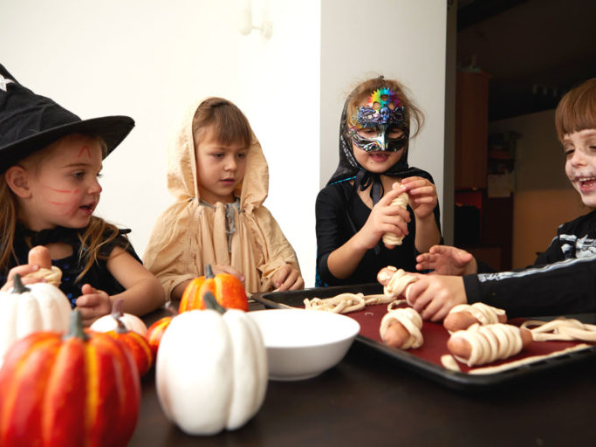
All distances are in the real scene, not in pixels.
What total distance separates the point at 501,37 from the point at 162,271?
442 cm

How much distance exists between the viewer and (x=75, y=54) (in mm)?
2826

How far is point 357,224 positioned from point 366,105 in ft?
1.59

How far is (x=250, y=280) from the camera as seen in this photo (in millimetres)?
1705

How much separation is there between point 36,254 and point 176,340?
0.53m

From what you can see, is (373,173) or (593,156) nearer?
(593,156)

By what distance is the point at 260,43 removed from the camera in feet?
9.97

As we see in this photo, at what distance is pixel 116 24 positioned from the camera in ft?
9.64

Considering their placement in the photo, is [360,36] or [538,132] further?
[538,132]

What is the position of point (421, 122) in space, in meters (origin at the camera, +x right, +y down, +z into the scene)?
(0.72, -0.59, 2.45)

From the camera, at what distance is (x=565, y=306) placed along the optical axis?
85cm

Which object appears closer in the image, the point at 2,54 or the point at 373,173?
the point at 373,173

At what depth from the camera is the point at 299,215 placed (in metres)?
2.71

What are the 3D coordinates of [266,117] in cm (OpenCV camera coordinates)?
(-23, -77, 304)

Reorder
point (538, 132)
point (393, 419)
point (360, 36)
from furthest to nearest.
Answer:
point (538, 132) → point (360, 36) → point (393, 419)

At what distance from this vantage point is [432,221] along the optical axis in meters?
1.51

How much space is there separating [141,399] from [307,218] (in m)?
2.13

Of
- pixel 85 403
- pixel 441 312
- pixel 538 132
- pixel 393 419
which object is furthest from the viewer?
pixel 538 132

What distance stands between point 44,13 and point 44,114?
7.17 feet

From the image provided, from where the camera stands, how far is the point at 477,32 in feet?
14.0

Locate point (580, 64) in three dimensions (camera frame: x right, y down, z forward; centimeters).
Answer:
(359, -202, 527)

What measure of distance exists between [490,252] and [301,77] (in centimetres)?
306

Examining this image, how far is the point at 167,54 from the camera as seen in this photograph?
10.2ft
